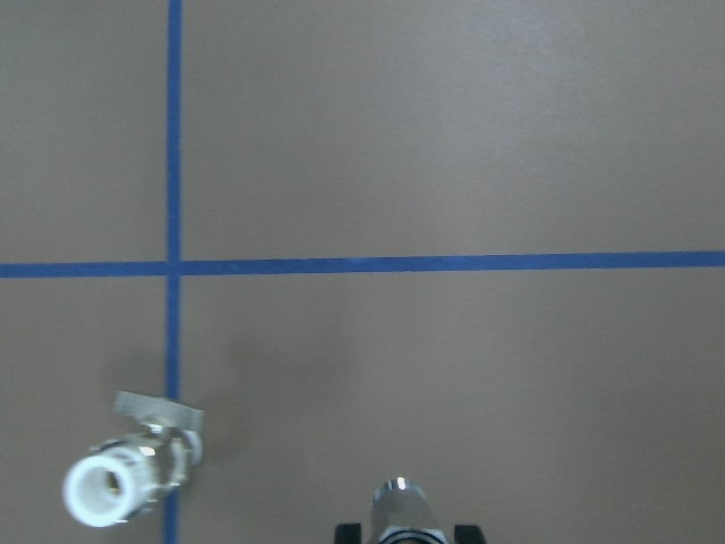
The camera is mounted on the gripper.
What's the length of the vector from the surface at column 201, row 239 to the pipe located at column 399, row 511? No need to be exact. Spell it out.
Ten inches.
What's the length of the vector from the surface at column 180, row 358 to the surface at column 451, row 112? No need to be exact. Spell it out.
Ten inches.
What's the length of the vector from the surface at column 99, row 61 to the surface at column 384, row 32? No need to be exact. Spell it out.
Eight inches.
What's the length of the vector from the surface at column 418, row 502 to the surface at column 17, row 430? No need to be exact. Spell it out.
Twelve inches.
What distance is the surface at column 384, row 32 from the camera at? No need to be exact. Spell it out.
Fourteen inches.
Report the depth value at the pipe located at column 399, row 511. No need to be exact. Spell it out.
Seven inches.
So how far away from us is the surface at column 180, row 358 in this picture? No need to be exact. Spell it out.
Fourteen inches.
